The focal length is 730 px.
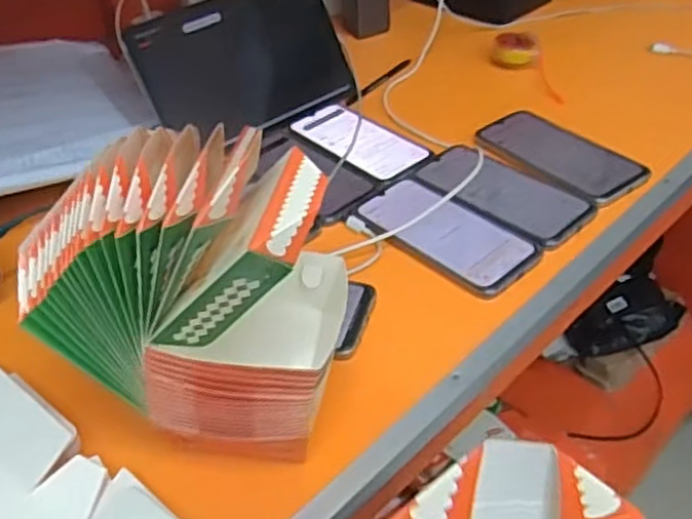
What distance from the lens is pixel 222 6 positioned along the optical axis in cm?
81.2

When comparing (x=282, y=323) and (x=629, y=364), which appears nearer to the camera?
(x=282, y=323)

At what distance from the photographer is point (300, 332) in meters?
0.517

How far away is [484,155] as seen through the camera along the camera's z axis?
0.749m

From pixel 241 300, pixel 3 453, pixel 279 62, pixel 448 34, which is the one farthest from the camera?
pixel 448 34

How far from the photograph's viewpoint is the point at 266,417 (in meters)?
0.467

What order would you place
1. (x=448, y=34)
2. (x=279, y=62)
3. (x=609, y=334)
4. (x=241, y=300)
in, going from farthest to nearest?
(x=609, y=334)
(x=448, y=34)
(x=279, y=62)
(x=241, y=300)

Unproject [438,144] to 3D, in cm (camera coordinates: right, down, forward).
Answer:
(10.0, -12.5, 79.3)

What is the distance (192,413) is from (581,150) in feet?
1.611

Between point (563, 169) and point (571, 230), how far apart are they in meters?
0.093

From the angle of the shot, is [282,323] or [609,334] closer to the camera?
[282,323]

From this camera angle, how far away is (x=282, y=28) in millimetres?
845

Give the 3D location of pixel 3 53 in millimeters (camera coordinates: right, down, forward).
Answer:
(-384, -231, 794)

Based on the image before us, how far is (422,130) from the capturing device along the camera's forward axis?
0.814 meters

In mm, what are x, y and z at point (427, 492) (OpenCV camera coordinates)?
(31, 89, 290)

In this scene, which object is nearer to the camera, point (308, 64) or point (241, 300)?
point (241, 300)

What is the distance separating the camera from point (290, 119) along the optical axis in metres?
0.850

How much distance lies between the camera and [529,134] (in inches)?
31.12

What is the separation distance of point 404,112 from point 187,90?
0.250m

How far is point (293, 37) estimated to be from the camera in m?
0.850

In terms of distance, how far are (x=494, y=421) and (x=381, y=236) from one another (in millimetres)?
563

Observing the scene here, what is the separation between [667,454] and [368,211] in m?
1.136
